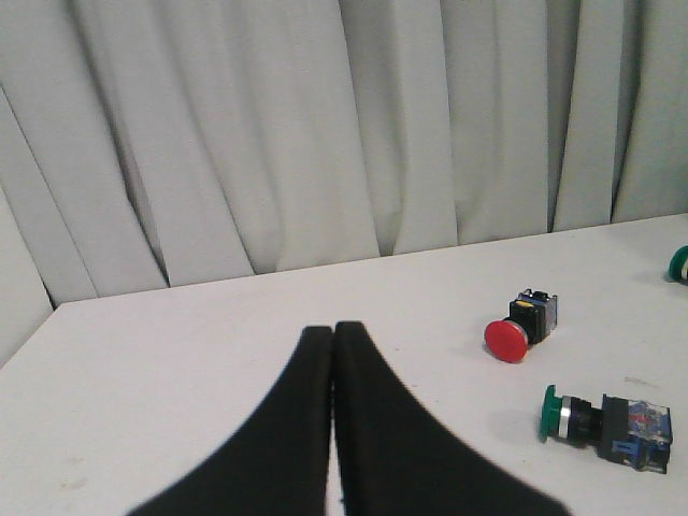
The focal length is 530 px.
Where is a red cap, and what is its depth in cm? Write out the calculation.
Position in the image: (505, 338)
Edge pixels: (486, 341), (527, 341)
Span in pixels = 527 - 486 = 41 px
Real span ~ 3.3 cm
Depth = focal length * real span / span in pixels = 530 * 3.3 / 41 = 42.7 cm
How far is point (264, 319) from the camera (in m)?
0.558
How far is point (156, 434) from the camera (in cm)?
41.6
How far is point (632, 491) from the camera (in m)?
0.318
